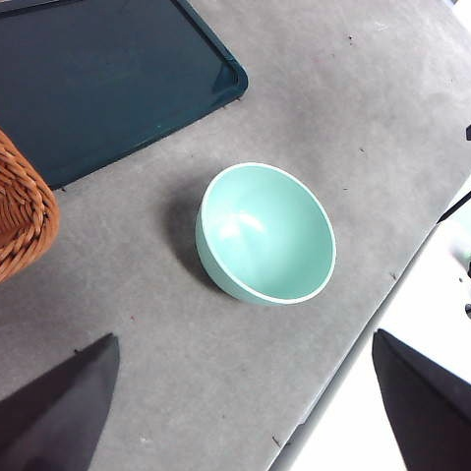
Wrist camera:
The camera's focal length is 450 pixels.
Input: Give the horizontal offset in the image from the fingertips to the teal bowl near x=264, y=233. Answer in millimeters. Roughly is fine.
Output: Right by 15mm
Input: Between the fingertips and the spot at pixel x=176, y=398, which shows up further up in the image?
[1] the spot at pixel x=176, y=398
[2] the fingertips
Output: [2] the fingertips
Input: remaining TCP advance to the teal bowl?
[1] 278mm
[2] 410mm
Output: [1] 278mm
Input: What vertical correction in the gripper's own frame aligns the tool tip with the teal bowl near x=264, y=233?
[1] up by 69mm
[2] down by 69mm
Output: [2] down by 69mm
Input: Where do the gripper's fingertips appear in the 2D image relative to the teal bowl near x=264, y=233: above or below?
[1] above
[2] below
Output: [2] below
